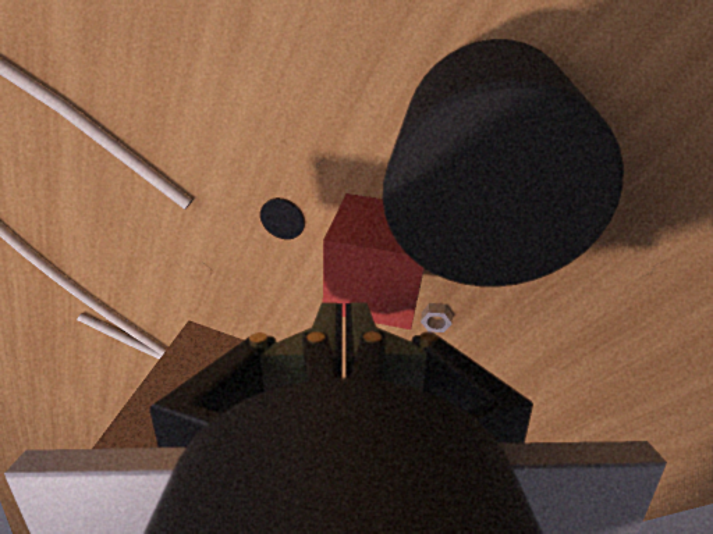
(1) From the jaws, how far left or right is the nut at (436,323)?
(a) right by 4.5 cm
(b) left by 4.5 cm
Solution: (a) right by 4.5 cm
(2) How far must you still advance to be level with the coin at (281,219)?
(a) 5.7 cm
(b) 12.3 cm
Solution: (a) 5.7 cm
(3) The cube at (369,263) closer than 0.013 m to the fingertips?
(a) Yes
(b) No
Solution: (b) No
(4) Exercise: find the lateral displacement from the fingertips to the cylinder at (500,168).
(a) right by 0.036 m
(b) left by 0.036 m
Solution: (a) right by 0.036 m
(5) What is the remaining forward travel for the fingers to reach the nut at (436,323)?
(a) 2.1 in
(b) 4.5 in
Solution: (a) 2.1 in
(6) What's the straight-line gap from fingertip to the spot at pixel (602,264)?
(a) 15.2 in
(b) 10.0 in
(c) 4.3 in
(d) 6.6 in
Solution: (c) 4.3 in
